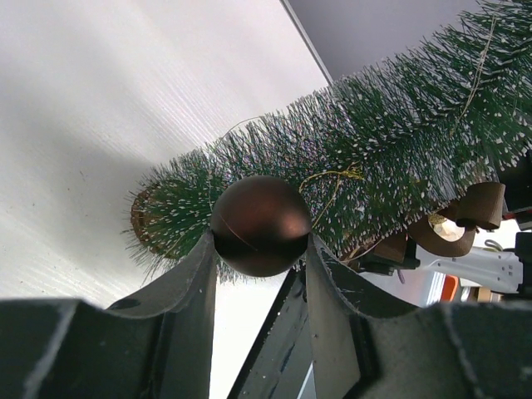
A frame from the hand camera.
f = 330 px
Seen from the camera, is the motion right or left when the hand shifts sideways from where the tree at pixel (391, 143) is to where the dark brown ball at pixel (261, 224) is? Left.
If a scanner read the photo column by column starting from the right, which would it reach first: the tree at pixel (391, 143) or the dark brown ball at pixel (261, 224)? The tree.
